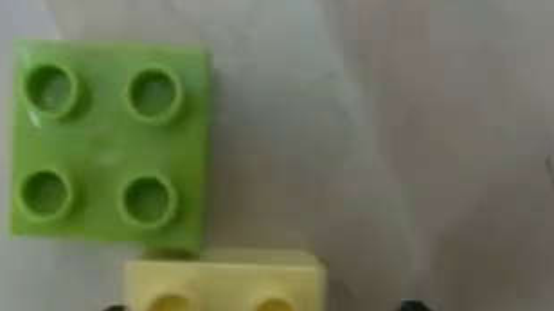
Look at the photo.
[request] Tearing strips off a print of this image starting at its top, which of the yellow block at (225, 308) or the green block at (110, 114) is torn away first?
[reply] the green block
[request] Shove the green block at (110, 114) away from the yellow block at (225, 308): does it go right or left in this picture?
[reply] left
[request] Is it false that the green block at (110, 114) sits right of the photo's centre?
[reply] yes
